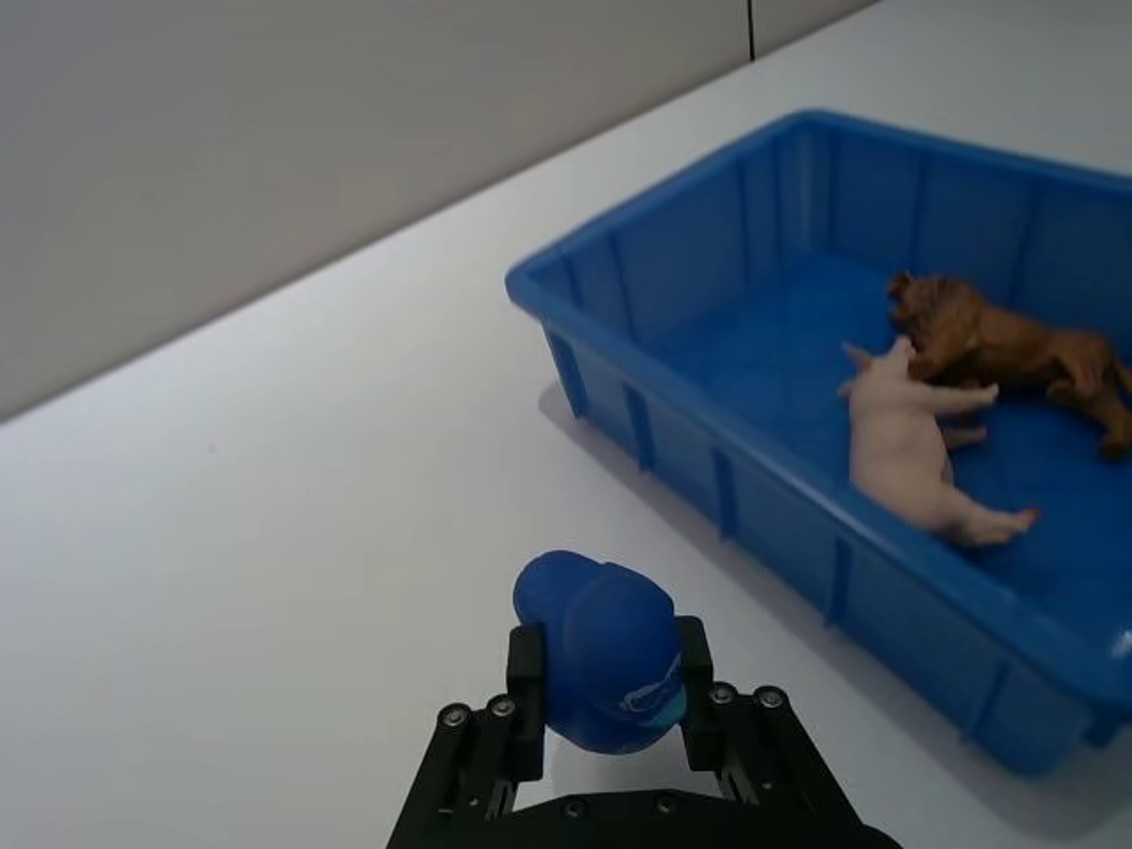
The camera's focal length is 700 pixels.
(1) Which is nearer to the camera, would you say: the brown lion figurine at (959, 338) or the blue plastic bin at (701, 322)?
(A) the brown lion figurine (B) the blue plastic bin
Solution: A
